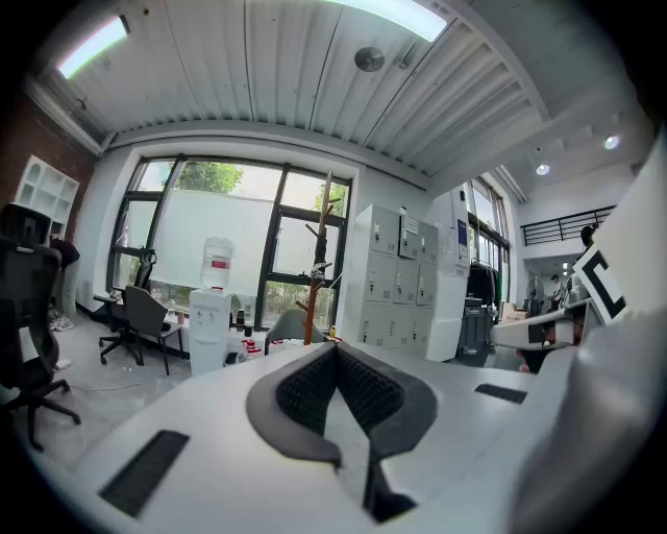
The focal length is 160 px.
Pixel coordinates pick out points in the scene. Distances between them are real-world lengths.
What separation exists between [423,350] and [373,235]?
138.7 centimetres

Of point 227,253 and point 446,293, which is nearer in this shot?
point 227,253

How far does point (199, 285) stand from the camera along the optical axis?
1.583 m

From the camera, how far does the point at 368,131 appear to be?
1.564m

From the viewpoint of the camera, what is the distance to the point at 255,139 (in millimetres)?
1532

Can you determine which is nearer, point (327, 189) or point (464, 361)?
point (327, 189)

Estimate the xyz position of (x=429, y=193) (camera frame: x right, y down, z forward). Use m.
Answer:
(1.543, -1.200, 2.190)

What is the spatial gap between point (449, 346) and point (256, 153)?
11.360ft

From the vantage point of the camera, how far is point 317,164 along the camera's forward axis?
189.0 cm

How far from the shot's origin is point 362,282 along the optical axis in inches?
54.98

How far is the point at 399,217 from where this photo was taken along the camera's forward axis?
4.892 ft

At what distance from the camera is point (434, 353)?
1484mm

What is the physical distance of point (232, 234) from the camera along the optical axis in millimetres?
1724

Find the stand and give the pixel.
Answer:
(310,306)

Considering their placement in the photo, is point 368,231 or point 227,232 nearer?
point 368,231

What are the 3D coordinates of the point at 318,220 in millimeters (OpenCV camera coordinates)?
(-210, -609, 1992)

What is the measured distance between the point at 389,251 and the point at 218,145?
8.112ft

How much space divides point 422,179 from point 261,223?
8.022 feet
